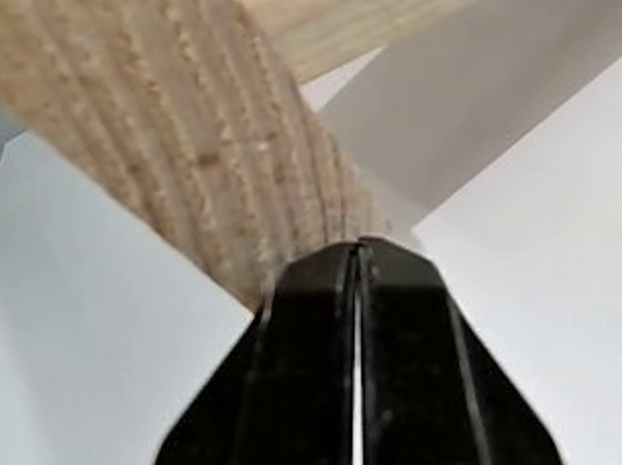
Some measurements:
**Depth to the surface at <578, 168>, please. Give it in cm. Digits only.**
14.7

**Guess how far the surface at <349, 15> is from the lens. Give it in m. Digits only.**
0.119

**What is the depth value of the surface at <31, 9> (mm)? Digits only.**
69

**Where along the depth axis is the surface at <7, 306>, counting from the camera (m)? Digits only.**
0.258

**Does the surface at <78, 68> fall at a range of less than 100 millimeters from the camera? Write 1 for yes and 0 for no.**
1

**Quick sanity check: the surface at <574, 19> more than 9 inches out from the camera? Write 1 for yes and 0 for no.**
0

